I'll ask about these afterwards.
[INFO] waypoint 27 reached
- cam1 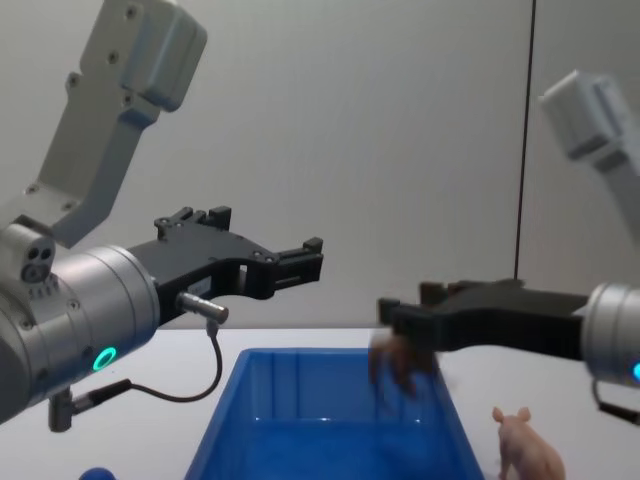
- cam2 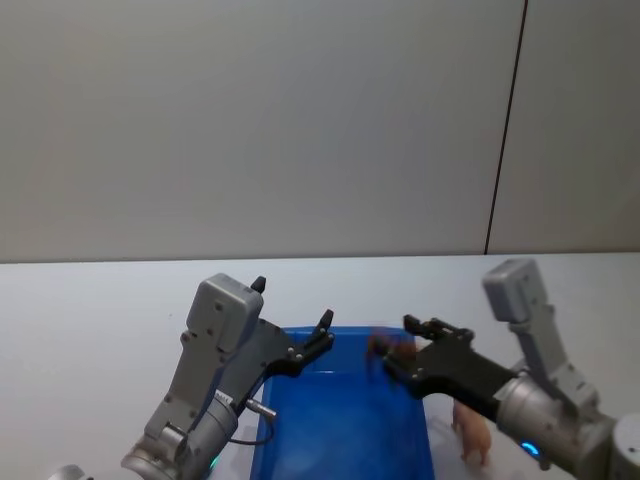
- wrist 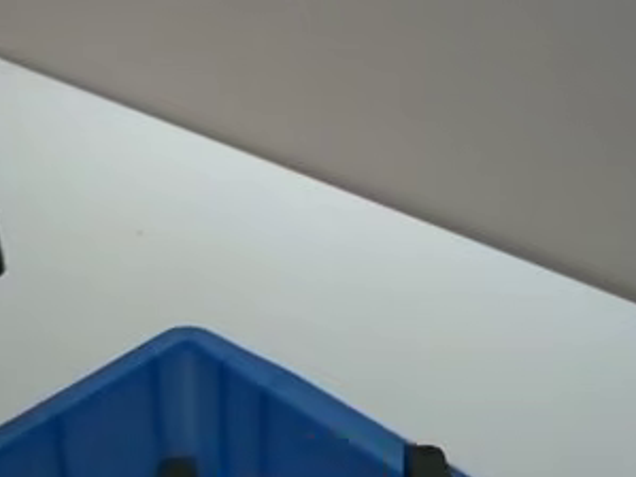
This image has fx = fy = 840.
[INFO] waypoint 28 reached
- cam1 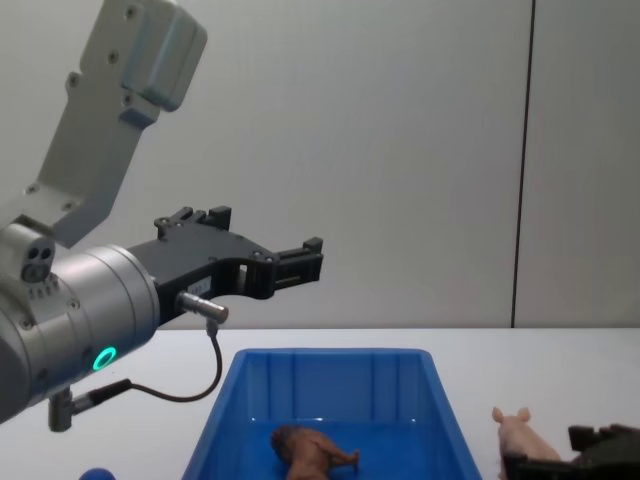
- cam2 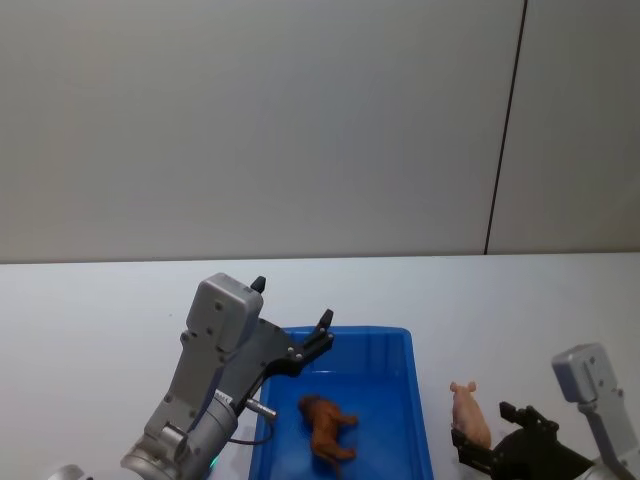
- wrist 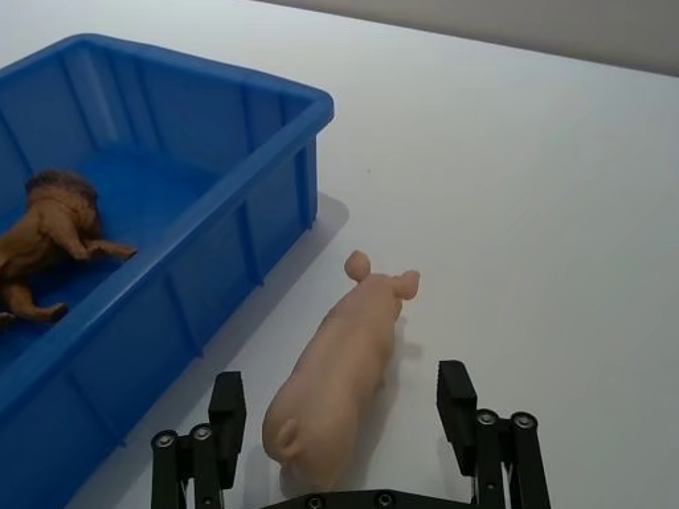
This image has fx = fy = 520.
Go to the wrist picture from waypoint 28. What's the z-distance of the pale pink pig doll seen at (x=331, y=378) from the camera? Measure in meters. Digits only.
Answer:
0.162
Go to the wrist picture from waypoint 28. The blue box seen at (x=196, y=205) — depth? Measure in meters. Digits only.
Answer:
0.197
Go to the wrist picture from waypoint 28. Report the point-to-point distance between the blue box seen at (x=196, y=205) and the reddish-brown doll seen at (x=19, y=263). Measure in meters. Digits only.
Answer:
0.102
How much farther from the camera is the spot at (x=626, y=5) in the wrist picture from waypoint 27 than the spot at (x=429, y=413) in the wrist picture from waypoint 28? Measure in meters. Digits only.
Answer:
0.231
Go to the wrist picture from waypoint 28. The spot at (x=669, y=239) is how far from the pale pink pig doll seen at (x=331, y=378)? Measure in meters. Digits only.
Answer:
0.220
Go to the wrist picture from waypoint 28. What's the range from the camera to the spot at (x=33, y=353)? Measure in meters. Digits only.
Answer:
0.145
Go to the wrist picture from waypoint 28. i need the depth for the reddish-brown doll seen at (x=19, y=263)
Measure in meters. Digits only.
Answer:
0.234
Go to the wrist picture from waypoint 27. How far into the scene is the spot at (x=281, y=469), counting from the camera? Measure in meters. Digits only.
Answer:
0.320
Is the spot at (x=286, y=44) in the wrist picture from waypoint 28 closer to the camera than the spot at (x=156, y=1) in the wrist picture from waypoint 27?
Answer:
Yes
